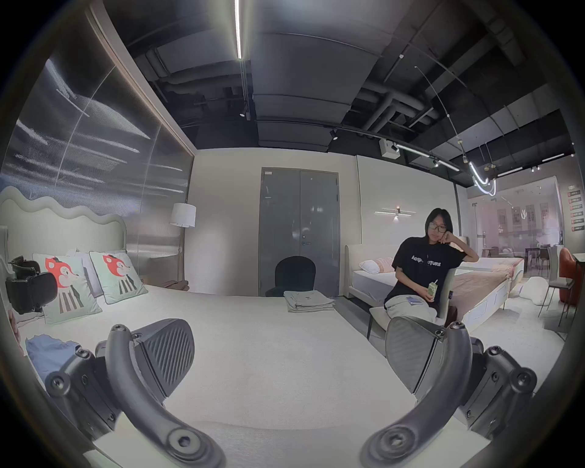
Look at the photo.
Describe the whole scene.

A wide-angle view looks across a bed with a pale sheet, two patterned pillows and a folded cloth on it, with dark gripper fingers in the foreground. A person in a black T-shirt and glasses sits on a chair to the right, with more beds behind. The room has grey double doors, a lamp and a dark ceiling with exposed pipes.

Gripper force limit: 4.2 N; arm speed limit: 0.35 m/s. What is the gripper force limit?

The gripper force limit is 4.2 N.

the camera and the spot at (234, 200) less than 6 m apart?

yes

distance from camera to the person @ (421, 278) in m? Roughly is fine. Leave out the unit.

1.0

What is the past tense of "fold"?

Folded

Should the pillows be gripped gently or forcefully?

Gently

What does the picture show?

A gripper's view over a bed in a showroom-like room, with a seated person on the right.

